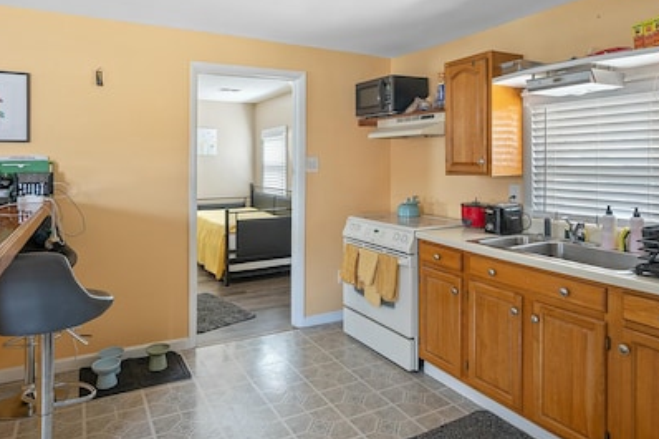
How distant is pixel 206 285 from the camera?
17.3ft

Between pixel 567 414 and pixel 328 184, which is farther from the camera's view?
pixel 328 184

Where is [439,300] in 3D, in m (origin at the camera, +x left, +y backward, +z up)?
(-0.71, -3.06, -0.51)

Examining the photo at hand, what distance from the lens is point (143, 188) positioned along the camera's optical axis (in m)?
3.34

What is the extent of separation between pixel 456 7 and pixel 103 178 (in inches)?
107

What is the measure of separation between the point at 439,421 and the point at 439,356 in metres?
0.47

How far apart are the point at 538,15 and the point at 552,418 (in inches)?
96.5

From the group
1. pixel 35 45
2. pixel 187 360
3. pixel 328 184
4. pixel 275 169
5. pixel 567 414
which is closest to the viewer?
pixel 567 414

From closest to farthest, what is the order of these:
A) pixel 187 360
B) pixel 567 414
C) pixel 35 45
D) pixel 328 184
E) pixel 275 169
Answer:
1. pixel 567 414
2. pixel 35 45
3. pixel 187 360
4. pixel 328 184
5. pixel 275 169

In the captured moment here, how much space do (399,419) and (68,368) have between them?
228 centimetres

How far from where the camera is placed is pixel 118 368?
9.89 ft

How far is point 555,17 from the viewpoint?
291 cm

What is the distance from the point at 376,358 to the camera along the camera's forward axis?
352 cm

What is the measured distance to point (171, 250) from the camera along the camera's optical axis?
11.4 ft

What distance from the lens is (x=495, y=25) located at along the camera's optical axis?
330 centimetres

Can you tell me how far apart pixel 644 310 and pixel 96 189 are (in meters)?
3.25

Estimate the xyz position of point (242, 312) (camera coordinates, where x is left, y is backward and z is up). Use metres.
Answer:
(0.83, -4.41, -0.86)

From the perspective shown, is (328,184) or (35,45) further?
(328,184)

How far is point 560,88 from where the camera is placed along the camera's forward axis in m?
2.49

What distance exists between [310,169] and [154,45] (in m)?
1.63

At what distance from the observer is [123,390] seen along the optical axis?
297cm

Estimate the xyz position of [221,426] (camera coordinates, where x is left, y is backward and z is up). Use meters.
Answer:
(0.60, -2.62, -1.12)

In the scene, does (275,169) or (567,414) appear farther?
(275,169)
